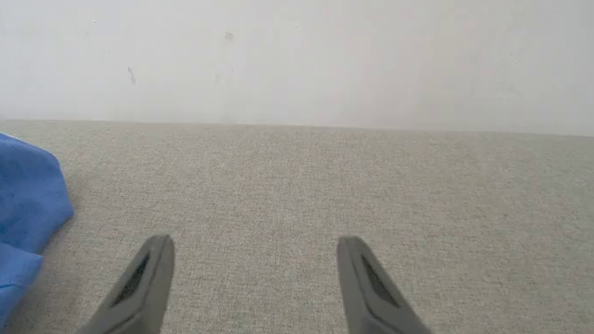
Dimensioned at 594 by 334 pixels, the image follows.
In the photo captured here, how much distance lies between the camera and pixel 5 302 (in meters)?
0.17

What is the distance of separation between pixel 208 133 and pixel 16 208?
6.88 inches

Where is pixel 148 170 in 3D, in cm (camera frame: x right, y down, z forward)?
(-11.0, 0.2, 30.8)

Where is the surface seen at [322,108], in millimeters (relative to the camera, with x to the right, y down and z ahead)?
(28, -69, 520)

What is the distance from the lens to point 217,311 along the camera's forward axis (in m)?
0.20

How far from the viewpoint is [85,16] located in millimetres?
468

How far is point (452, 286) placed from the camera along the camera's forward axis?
0.745ft

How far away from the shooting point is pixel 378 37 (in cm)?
47.0

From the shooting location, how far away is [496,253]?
0.25 m

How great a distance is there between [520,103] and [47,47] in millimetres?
546

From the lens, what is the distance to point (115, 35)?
479 mm

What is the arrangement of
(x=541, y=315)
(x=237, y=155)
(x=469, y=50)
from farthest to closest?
(x=469, y=50) > (x=237, y=155) > (x=541, y=315)

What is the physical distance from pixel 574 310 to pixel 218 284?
0.18 m

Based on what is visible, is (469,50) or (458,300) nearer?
(458,300)

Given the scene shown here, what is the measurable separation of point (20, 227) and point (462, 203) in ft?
0.88

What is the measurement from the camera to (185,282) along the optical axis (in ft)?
0.71

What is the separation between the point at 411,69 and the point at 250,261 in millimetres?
335

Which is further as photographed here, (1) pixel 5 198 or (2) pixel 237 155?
(2) pixel 237 155

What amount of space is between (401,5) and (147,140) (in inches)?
11.15

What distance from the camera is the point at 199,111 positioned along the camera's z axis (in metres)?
0.53

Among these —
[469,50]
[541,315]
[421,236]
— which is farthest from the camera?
[469,50]

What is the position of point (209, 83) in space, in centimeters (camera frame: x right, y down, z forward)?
(-10.5, -9.8, 50.8)
